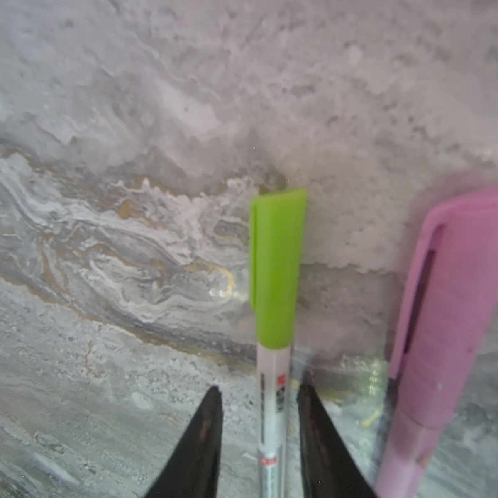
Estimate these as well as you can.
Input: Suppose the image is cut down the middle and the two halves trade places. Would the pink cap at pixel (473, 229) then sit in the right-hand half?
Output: No.
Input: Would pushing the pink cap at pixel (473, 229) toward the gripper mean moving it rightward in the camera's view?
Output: No.
